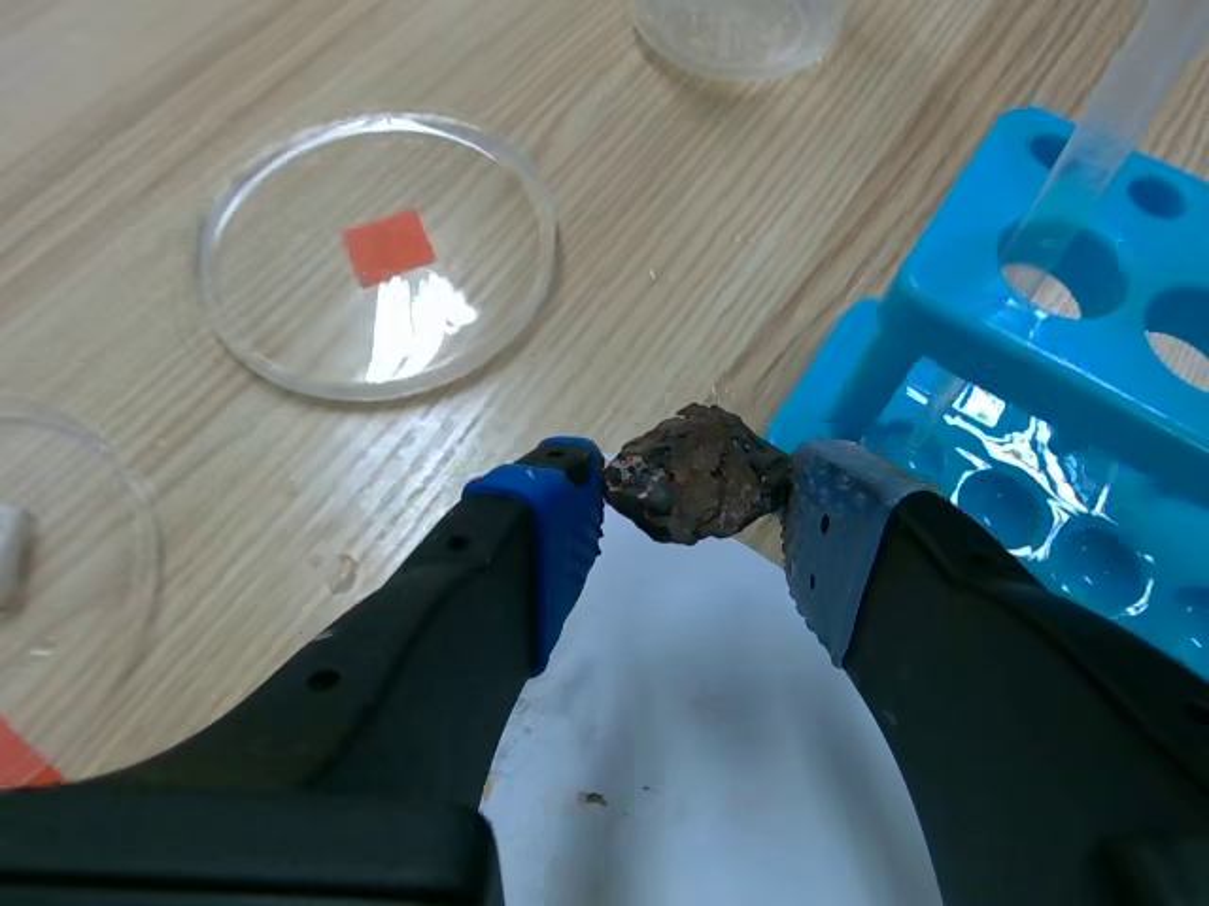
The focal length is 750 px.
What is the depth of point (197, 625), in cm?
15.2
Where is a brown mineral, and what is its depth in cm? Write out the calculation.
Location: (696, 472)
Opposite edges: (632, 520), (762, 439)
Apparent size = √((762 - 632)² + (520 - 439)²) = 153 px
Actual size ≈ 2.7 cm
Depth = focal length · actual size / apparent size = 750 · 2.7 / 153 = 13.2 cm
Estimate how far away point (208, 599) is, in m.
0.155
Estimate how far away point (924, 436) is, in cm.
15.5
